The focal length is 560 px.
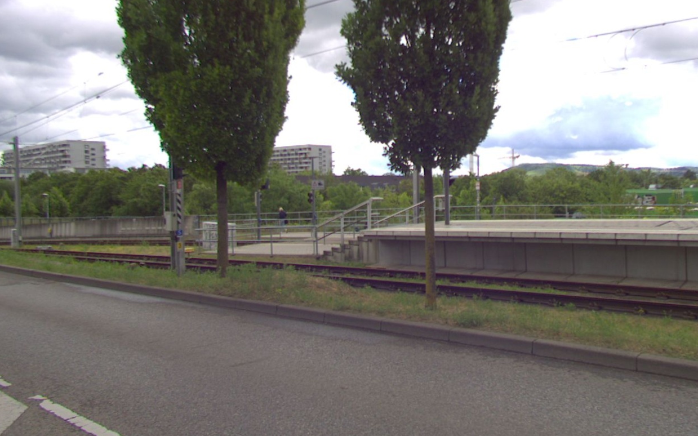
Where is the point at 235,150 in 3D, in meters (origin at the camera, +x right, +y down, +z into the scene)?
(-2.26, -1.34, 11.56)

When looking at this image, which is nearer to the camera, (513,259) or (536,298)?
(536,298)

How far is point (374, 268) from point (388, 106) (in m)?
7.69

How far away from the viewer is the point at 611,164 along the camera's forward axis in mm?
28501

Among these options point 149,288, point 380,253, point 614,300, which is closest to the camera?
point 614,300

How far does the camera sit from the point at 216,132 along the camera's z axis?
11.3 meters

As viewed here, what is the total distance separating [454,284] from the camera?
12.4m

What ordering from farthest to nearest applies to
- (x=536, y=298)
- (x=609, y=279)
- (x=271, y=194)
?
(x=271, y=194) > (x=609, y=279) > (x=536, y=298)

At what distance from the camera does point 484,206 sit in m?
28.9

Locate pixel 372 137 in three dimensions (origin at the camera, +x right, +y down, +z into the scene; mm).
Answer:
(346, -1129, 8074)

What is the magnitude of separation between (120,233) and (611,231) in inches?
1551

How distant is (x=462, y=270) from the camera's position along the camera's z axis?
46.7 ft

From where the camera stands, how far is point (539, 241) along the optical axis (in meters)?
13.0

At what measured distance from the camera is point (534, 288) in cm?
1114

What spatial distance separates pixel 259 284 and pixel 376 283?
4167 mm

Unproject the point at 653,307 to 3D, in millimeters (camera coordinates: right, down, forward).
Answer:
(4957, 1412, 8770)

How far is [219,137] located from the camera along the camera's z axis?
1126 centimetres

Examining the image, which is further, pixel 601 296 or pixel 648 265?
pixel 648 265

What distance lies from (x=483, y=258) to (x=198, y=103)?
25.3ft

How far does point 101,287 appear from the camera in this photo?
12.3m

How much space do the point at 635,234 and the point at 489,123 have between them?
16.0ft

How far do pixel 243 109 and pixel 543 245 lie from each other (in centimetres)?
746

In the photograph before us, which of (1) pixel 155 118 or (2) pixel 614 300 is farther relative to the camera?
(1) pixel 155 118
